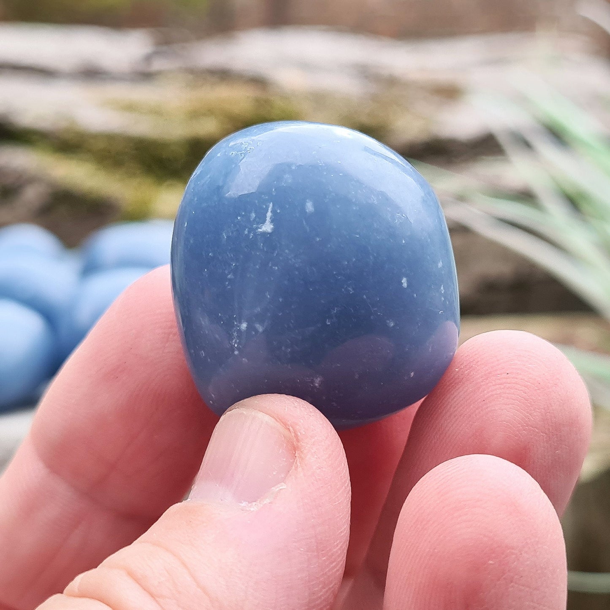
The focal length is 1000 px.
Operator: Can I get the width of the angelite tumble stone at (313, 273), in metres? Reply in plain English.
Robot: A grasp on the angelite tumble stone at (313, 273) requires a jaw opening of about 0.03 m.
